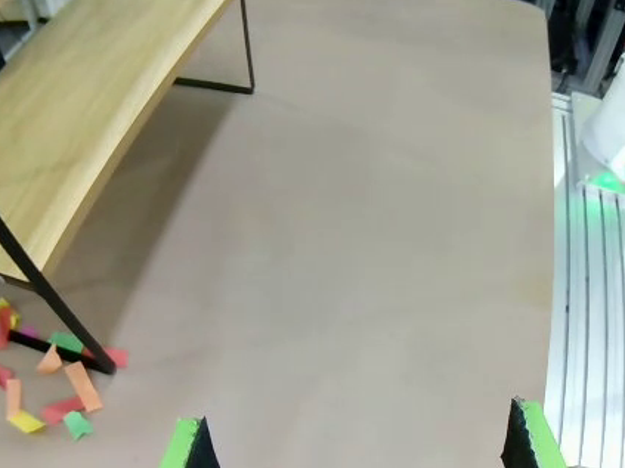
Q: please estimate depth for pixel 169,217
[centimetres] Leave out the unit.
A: 56.8
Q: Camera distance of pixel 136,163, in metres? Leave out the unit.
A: 0.617
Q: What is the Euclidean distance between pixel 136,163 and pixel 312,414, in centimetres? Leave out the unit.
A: 36.4
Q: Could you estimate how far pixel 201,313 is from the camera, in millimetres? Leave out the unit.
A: 501
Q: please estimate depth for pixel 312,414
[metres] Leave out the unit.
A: 0.445
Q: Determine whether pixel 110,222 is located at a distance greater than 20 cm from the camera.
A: yep
